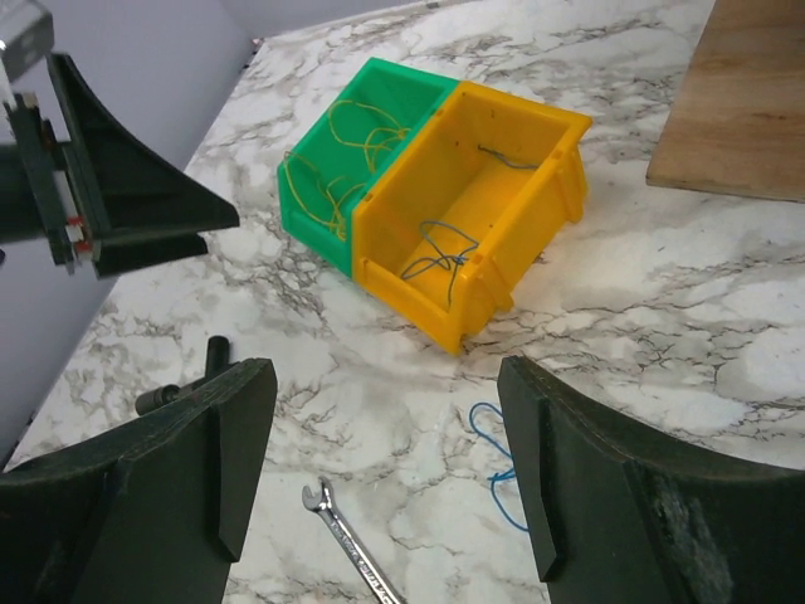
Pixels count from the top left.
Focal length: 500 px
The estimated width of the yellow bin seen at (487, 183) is 130 millimeters.
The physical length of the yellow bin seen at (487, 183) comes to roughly 184 millimeters.
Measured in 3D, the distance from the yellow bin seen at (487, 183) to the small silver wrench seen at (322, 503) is 296 millimeters.
